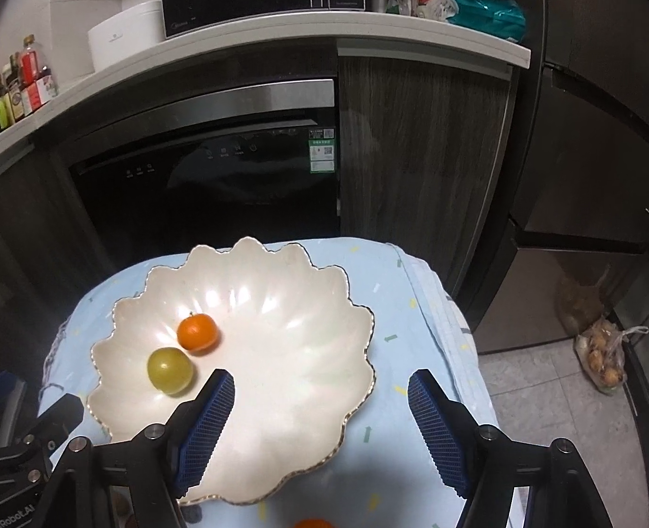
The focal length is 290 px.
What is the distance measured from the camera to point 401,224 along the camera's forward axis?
596 millimetres

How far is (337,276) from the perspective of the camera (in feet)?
0.947

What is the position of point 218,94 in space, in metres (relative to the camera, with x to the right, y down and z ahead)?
(-0.171, -0.282, 0.398)

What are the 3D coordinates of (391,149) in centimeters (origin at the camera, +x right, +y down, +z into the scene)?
(11.9, -20.6, 48.5)

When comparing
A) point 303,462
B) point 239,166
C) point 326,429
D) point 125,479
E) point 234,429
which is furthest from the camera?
point 239,166

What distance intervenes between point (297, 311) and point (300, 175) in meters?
0.295

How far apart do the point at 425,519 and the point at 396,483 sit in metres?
0.044

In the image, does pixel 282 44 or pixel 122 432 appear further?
pixel 282 44

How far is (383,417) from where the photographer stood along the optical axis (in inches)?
9.33

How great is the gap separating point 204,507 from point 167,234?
55.8cm

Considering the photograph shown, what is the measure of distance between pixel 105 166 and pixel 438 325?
2.162 feet

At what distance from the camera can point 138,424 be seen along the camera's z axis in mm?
208

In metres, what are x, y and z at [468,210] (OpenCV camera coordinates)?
(0.310, -0.121, 0.571)

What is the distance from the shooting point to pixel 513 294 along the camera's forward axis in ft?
1.884

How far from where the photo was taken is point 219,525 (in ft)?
0.525

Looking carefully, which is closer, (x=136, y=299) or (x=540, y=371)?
(x=136, y=299)

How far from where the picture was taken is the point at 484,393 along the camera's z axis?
243 millimetres

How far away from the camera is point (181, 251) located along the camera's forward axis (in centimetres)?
62.2

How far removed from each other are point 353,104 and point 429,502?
53.0 cm

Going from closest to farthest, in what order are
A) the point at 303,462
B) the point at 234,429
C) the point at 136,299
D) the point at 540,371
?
the point at 303,462 → the point at 234,429 → the point at 136,299 → the point at 540,371

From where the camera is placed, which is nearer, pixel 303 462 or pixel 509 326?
pixel 303 462

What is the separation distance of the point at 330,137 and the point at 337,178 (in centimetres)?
8.4

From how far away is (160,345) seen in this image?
289 mm
